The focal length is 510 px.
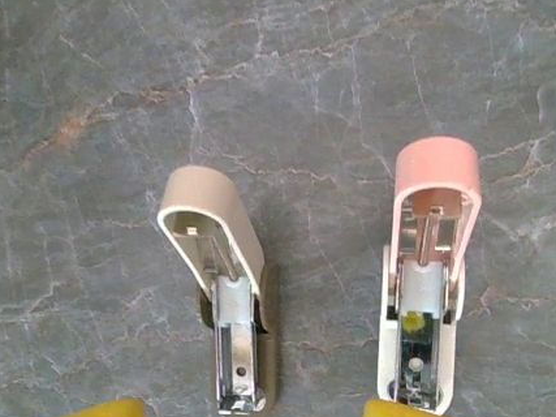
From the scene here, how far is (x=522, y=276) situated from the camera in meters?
0.192

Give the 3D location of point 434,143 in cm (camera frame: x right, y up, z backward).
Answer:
(4.1, 1.7, -13.6)

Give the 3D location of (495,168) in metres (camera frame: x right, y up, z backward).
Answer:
(0.082, 0.015, -0.196)

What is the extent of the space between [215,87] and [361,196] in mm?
78

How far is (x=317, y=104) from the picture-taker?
21.1 centimetres

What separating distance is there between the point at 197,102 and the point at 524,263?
0.479 ft

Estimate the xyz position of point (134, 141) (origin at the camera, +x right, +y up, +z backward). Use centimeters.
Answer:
(-6.4, 3.0, -22.7)

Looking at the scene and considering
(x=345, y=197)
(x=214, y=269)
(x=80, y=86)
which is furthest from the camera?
(x=80, y=86)

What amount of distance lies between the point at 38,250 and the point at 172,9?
4.99 inches

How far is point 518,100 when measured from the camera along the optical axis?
0.196m

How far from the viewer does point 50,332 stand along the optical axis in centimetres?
23.0

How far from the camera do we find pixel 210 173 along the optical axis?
0.496 feet

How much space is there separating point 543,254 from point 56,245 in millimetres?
205

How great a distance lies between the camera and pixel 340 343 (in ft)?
0.668

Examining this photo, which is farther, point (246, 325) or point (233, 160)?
point (233, 160)

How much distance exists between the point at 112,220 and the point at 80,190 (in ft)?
0.072

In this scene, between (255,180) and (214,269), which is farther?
(255,180)

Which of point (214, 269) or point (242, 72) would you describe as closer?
point (214, 269)

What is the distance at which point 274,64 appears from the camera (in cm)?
21.6

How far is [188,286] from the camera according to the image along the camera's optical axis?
0.218m

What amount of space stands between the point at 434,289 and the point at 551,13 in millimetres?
112

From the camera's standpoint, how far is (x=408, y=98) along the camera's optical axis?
0.204m

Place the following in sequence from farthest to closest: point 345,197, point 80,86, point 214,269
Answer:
point 80,86 > point 345,197 > point 214,269
